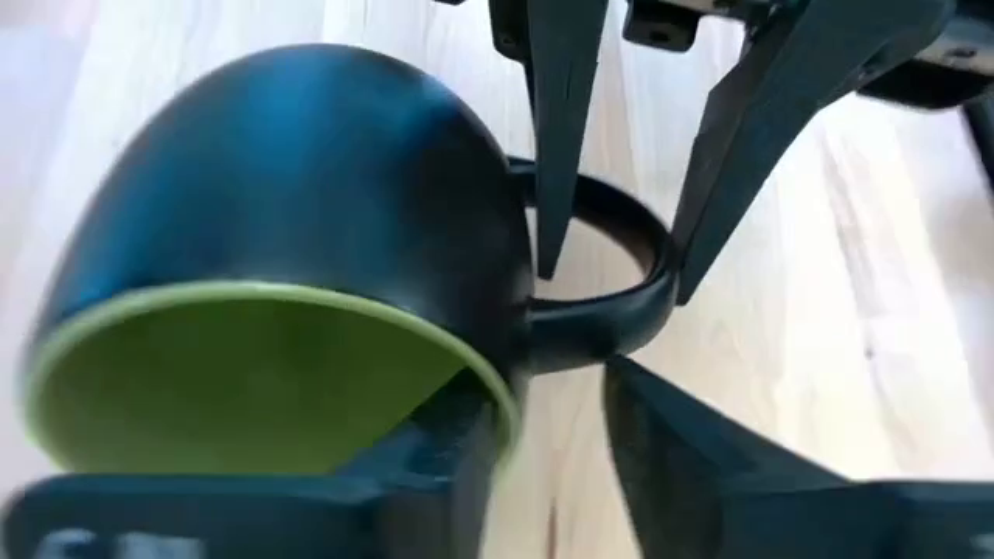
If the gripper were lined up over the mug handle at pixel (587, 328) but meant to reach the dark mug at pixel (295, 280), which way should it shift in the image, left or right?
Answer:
left
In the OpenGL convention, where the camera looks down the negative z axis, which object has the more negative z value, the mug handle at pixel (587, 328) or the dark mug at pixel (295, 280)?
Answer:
the mug handle
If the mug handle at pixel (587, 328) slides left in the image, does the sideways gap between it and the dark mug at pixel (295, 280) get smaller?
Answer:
yes
